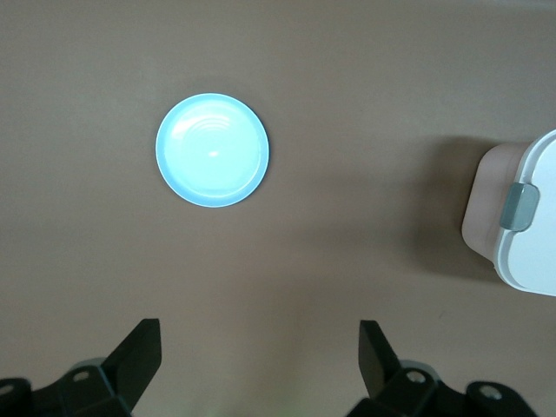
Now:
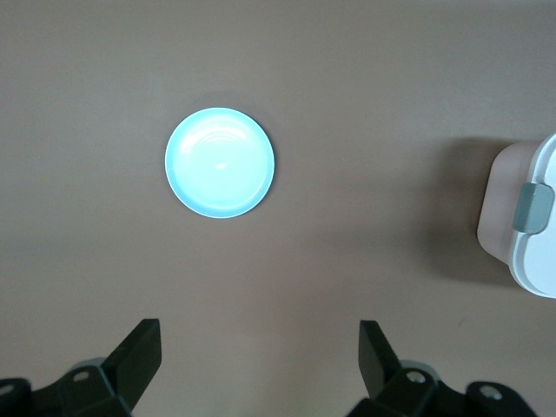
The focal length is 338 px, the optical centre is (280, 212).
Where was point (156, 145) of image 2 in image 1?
[147, 129]
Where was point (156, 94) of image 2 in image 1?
[148, 76]
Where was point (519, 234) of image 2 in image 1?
[505, 232]
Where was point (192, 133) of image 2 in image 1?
[185, 118]
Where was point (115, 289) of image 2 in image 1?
[98, 277]
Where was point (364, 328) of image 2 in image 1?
on the gripper
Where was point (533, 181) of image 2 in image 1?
[521, 181]
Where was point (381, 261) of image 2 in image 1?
[370, 254]
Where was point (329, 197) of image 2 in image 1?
[322, 190]
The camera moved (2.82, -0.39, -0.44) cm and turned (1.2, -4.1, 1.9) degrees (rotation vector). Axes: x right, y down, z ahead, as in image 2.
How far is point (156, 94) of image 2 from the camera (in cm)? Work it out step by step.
Same point in image 1: (148, 76)
Lens distortion: small
Corrected for the turn = (148, 76) rotated by (-1.2, 4.1, -1.9) degrees = (172, 91)
Parallax in x = 172 − 156 = 16 px
Pixels from centre = 172 − 280 = -108 px
Depth = (focal length × move right − pixels from centre × move ahead) ÷ parallax = (338 × 2.82 − (-108) × (-0.44)) ÷ 16 = (953.16 − 47.52) ÷ 16 = 905.64 ÷ 16 = 56.6 cm
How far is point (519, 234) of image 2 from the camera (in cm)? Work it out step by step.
Same point in image 1: (505, 232)
Lens distortion: small
Corrected for the turn = (505, 232) rotated by (-1.2, 4.1, -1.9) degrees = (543, 232)
Parallax in x = 543 − 519 = 24 px
Pixels from centre = 543 − 280 = 263 px
Depth = (focal length × move right − pixels from centre × move ahead) ÷ parallax = (338 × 2.82 − 263 × (-0.44)) ÷ 24 = (953.16 − (-115.72)) ÷ 24 = 1068.88 ÷ 24 = 44.5 cm
